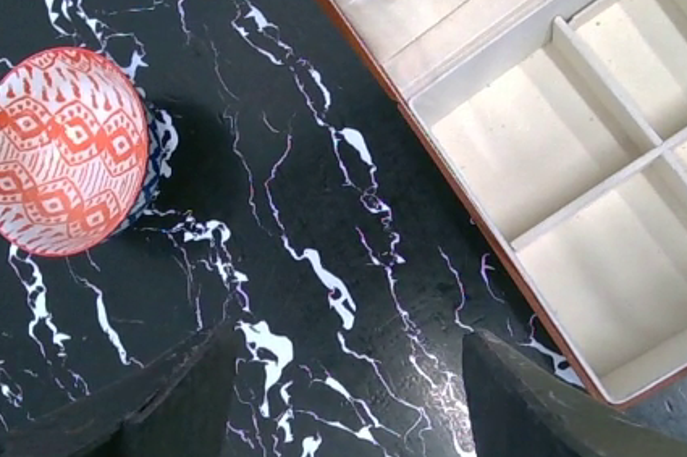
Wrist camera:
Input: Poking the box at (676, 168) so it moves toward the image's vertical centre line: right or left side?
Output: right
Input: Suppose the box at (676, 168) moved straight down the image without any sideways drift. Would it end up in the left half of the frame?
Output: no
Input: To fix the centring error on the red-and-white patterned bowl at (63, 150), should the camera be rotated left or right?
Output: left
